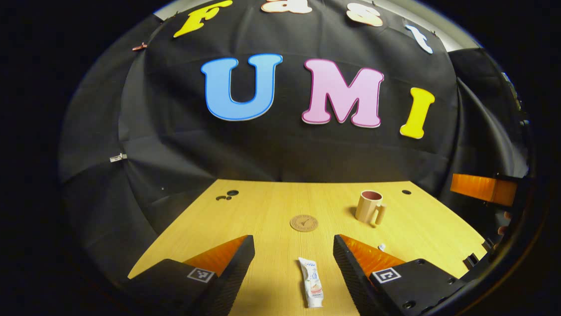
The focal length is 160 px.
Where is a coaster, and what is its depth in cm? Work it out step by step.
Pixel: (303, 223)
Endpoints: (289, 223), (318, 223)
Size in the image = 318 - 289 = 29 px
Actual size ~ 9.1 cm
Depth = focal length * actual size / size in the image = 160 * 9.1 / 29 = 50.2 cm
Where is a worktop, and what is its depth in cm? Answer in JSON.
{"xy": [275, 203], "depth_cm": 58.1}
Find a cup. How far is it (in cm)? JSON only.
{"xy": [369, 207], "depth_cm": 45.6}
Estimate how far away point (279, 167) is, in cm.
71.7
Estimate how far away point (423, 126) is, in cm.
62.8
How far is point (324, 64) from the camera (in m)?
0.509
